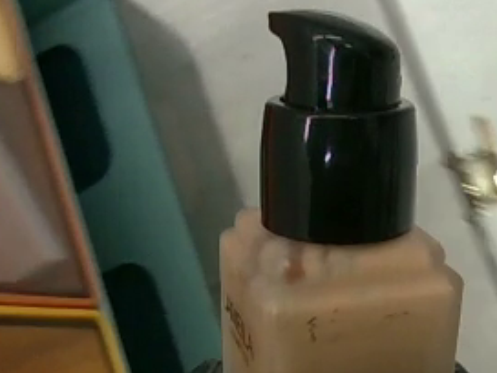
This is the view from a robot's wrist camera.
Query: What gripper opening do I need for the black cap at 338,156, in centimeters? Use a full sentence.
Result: Edge to edge, the black cap at 338,156 spans 2.1 cm.
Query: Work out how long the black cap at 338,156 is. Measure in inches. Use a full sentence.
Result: The physical length of the black cap at 338,156 comes to roughly 1.2 in.
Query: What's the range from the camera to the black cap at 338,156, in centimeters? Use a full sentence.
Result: The black cap at 338,156 appears at a camera distance of 9.4 cm.
